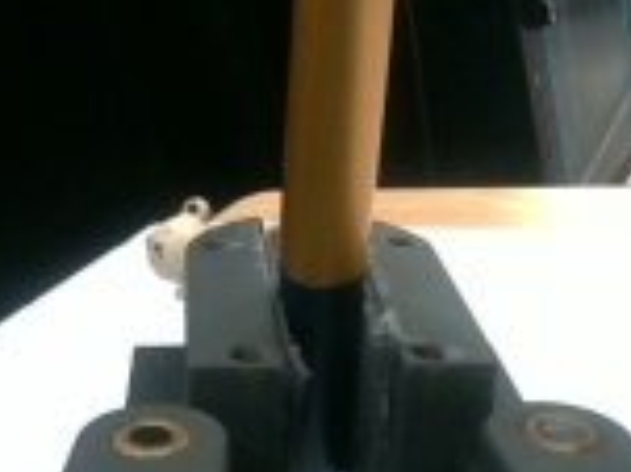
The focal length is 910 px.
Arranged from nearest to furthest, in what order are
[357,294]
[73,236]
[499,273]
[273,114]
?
[357,294] → [499,273] → [73,236] → [273,114]

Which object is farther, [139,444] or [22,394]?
[22,394]

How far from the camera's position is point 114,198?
1.381m

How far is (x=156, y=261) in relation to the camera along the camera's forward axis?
33.9cm

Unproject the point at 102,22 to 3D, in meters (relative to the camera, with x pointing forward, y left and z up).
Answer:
(1.353, 0.317, 0.313)

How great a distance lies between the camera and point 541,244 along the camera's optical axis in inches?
18.84

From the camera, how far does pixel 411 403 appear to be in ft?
0.267

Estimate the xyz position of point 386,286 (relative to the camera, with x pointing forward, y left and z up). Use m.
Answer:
(0.098, -0.007, -0.005)

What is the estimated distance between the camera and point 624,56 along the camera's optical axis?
6.910ft

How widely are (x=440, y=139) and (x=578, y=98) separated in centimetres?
40.8

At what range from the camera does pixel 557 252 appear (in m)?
0.464

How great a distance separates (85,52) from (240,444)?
4.354 ft

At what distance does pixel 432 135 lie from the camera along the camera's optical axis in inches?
62.80

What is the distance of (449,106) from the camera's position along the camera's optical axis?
1.592 metres

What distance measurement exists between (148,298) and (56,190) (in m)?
0.808

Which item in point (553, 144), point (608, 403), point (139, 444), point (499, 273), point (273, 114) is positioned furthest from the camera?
point (553, 144)

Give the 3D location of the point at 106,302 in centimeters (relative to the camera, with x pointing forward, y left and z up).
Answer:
(55.7, 13.1, -4.2)

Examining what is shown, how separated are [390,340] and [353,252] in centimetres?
1.5

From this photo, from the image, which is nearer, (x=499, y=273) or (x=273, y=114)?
(x=499, y=273)

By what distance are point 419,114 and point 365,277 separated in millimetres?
1470

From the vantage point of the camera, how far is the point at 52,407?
0.448 m

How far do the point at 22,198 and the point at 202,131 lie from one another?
352mm

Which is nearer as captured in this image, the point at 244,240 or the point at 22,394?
the point at 244,240
